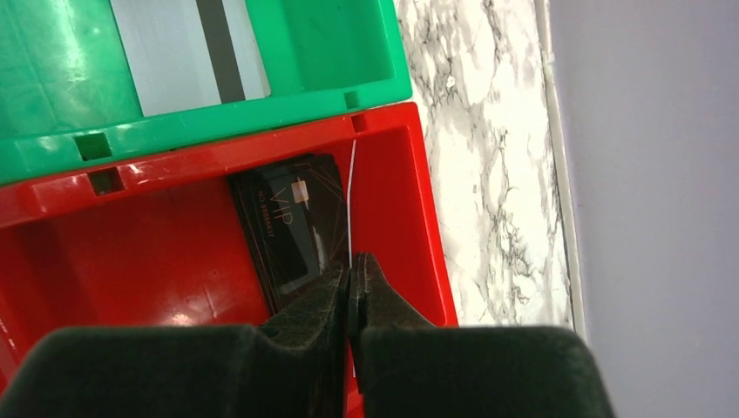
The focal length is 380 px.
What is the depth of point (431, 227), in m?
0.18
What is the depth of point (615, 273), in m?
0.43
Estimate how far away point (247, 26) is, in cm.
19.7
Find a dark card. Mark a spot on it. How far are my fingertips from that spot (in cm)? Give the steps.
Where the fingertips would meet: pixel (354, 258), depth ≈ 14.9 cm
Dark card: pixel (288, 193), depth ≈ 20.3 cm
Forward = object depth − fingertip depth = 20.3 − 14.9 = 5.4 cm
Right of the fingertips ≈ -3.8 cm
Down from the fingertips ≈ -2.8 cm
Total distance = √(forward² + right² + down²) = √(5.4² + (-3.8)² + (-2.8)²) = 7.2 cm
